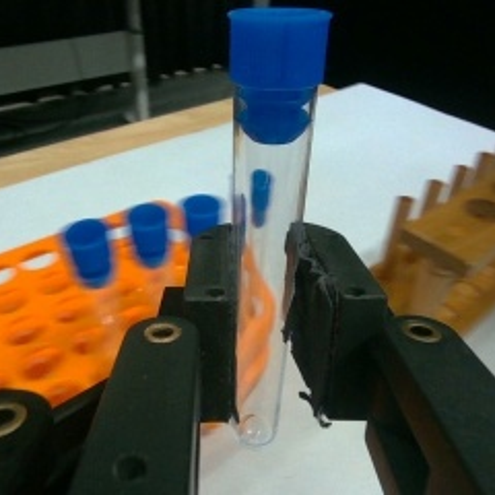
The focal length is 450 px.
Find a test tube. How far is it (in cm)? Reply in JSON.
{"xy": [279, 36], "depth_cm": 5.9}
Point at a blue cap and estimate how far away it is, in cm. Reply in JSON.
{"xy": [87, 232], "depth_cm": 14.6}
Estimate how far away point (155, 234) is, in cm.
15.0
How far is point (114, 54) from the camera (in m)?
1.742
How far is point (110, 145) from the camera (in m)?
0.493
